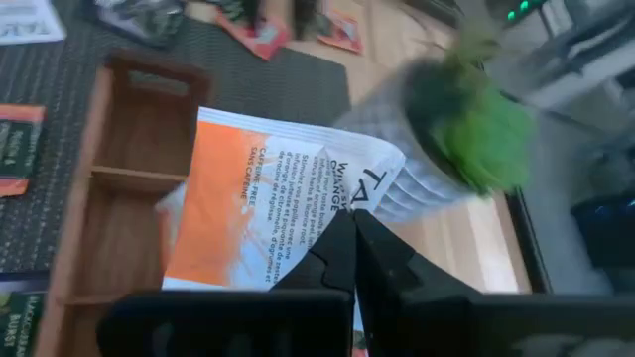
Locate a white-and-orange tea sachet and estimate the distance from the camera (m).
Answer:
(260, 198), 0.114 m

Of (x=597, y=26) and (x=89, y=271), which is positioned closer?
(x=89, y=271)

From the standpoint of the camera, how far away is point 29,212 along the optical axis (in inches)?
8.30

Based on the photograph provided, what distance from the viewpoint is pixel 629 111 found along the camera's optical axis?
3.167 metres

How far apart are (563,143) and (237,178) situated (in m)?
3.787

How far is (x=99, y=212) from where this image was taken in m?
0.221

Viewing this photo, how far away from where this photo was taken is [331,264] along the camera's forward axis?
0.226 feet

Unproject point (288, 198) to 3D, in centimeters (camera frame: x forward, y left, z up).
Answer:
(11.4, 1.0, -0.7)

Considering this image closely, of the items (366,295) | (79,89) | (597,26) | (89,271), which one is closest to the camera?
(366,295)

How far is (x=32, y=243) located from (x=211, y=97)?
155 millimetres

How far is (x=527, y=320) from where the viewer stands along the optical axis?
0.114ft

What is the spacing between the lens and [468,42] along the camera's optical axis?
0.244 meters

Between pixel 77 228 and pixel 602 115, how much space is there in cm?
449.5

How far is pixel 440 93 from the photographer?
233 mm

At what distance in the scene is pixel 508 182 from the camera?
245 mm

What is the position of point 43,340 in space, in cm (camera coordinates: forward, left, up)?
(16.0, 13.7, -8.1)

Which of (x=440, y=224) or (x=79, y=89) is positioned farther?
(x=440, y=224)

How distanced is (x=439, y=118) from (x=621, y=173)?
12.907 feet
